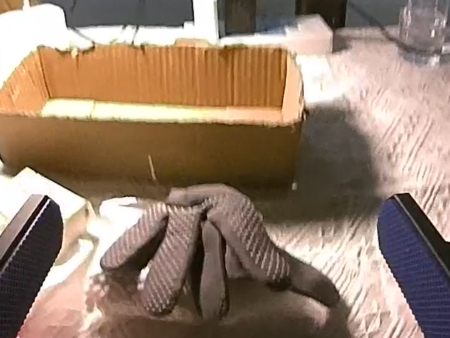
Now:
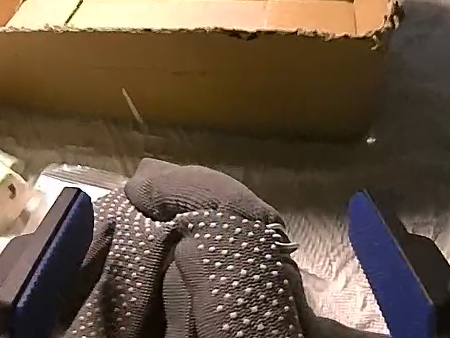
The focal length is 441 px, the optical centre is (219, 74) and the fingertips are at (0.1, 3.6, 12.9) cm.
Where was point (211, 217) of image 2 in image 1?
[224, 200]
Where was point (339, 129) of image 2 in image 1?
[275, 178]
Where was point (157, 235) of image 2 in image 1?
[195, 214]
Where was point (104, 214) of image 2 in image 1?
[159, 212]
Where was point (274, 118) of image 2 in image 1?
[237, 174]
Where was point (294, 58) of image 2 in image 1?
[252, 135]
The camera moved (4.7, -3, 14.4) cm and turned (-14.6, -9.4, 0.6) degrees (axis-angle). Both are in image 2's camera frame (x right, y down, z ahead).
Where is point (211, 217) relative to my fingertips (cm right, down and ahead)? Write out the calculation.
Same point in image 1: (224, 200)
Lens distortion: small
Without the rotation = (224, 200) rotated by (14.6, 9.4, -0.6) degrees = (297, 85)
Parallax in y = 85 − 217 = -132 px
Pixels from centre = 85 − 74 = 11 px
Depth = (focal length × move down − pixels from centre × move ahead) / parallax = (441 × (-3) − 11 × 14.4) / (-132) = (-1323 − 158.4) / (-132) = -1481.4 / (-132) = 11.2 cm
Right of the camera ≈ -0.2 cm
Down from the camera ≈ 3.8 cm
From the fingertips = (right, down, depth) − fingertips = (-0.2, 3.8, 11.2) − (0.1, 3.6, 12.9) = (-0.3, 0.2, -1.7) cm
Is that point where the fingertips would close? yes
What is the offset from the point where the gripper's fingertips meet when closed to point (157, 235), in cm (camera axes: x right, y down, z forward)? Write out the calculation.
Same point in image 1: (195, 214)
Lens distortion: large, but it has little effect on this depth
Without the rotation = (195, 214) rotated by (14.6, 9.4, -0.6) degrees = (268, 97)
Parallax in y = 97 − 235 = -138 px
Pixels from centre = 97 − 74 = 23 px
Depth = (focal length × move down − pixels from centre × move ahead) / parallax = (441 × (-3) − 23 × 14.4) / (-138) = (-1323 − 331.2) / (-138) = -1654.2 / (-138) = 12.0 cm
Right of the camera ≈ -1.8 cm
Down from the camera ≈ 4.6 cm
From the fingertips = (right, down, depth) − fingertips = (-1.8, 4.6, 12.0) − (0.1, 3.6, 12.9) = (-1.9, 1.0, -0.9) cm
Is that point where the fingertips would close? yes
